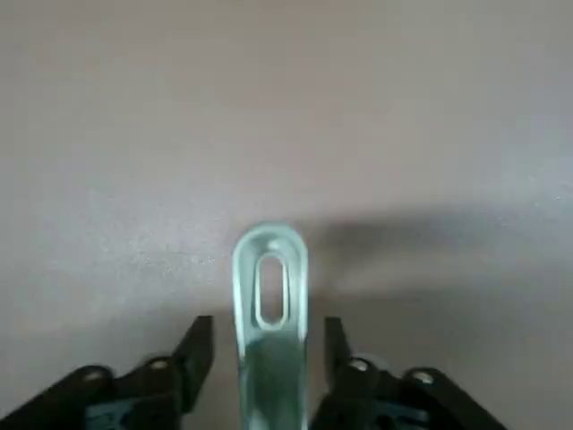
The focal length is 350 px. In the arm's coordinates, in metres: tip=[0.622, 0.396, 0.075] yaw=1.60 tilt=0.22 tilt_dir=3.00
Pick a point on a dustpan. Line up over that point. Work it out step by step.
Dustpan: pixel (273, 344)
Going straight down, the gripper lands at: (269, 332)
Offset right in the image ≈ 0.002 m
Offset up in the image ≈ -0.003 m
Image right, in the arm's axes = (cos(yaw), sin(yaw)) = (cos(1.60), sin(1.60)) = (-0.029, 1.000)
Image up, in the arm's axes = (-sin(yaw), cos(yaw)) = (-1.000, -0.029)
Move = offset right · image right + offset up · image up = 0.002 · (-0.029, 1.000) + (-0.003) · (-1.000, -0.029) = (0.003, 0.002) m
New position = tip + move = (0.622, 0.396) + (0.003, 0.002) = (0.625, 0.398) m
Length of the move = √(0.003² + 0.002²) = 0.004 m
Lined up before moving (within 0.02 m)? 0.004 < 0.02, so yes
